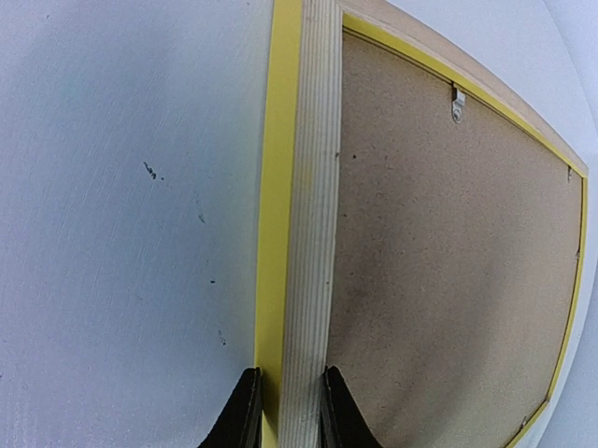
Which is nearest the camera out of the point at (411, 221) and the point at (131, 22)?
the point at (131, 22)

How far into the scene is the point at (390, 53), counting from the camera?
111 millimetres

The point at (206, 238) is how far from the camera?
88 millimetres

